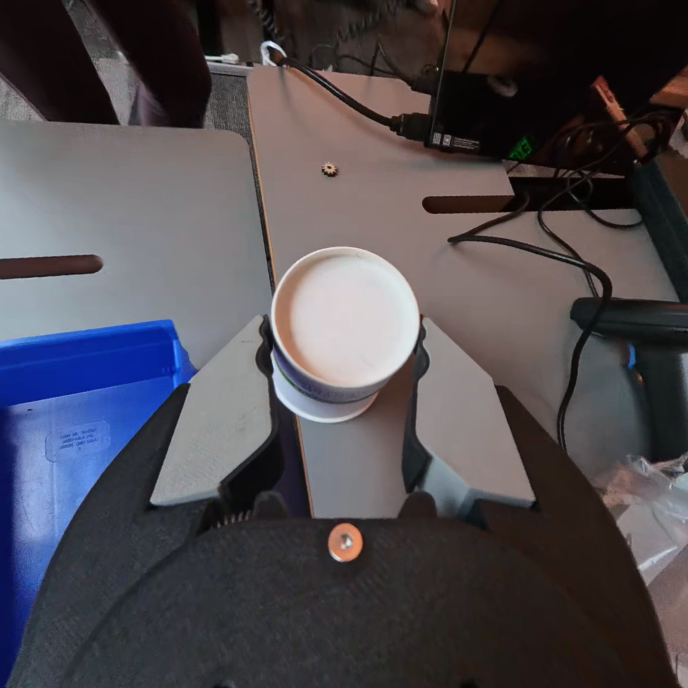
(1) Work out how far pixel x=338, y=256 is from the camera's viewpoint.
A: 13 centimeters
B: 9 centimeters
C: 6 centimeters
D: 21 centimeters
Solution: A
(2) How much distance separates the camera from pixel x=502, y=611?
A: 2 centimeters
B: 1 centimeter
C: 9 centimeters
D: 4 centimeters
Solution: D
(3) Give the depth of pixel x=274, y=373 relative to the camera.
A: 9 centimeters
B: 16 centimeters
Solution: B
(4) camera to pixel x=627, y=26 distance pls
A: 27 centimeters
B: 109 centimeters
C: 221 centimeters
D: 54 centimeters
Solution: A
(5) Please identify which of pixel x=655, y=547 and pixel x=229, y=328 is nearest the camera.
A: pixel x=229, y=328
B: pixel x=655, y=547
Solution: B
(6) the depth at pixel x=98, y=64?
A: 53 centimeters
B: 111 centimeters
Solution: B
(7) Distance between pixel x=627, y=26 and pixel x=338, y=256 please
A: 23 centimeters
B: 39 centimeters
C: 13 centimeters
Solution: B
